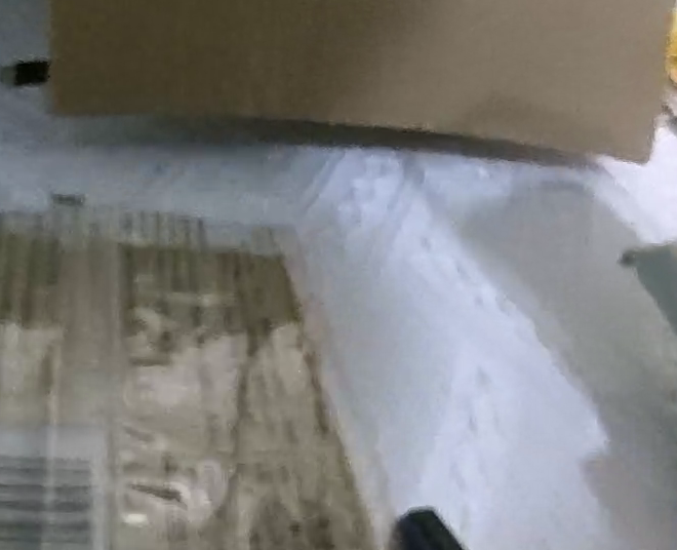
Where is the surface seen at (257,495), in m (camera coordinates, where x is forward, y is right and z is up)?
(0.108, -0.013, -0.039)

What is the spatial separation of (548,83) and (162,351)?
0.186 m

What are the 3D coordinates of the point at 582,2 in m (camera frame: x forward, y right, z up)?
(0.219, 0.102, 0.105)

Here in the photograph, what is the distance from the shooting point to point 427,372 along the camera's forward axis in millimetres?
172

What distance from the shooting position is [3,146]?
0.191m

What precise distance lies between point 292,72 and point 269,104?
0.043 feet

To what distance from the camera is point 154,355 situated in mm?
124

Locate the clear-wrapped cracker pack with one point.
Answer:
[144, 434]

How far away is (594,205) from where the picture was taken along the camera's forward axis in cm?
26.6

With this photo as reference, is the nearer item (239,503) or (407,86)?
(239,503)

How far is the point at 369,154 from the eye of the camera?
23.9cm

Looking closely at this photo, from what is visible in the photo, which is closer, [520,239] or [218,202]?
[218,202]

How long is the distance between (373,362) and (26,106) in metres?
0.157

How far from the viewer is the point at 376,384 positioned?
6.44 inches

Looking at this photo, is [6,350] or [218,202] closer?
[6,350]

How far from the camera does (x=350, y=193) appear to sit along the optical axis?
0.717 ft

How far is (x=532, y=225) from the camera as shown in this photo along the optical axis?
0.782 ft
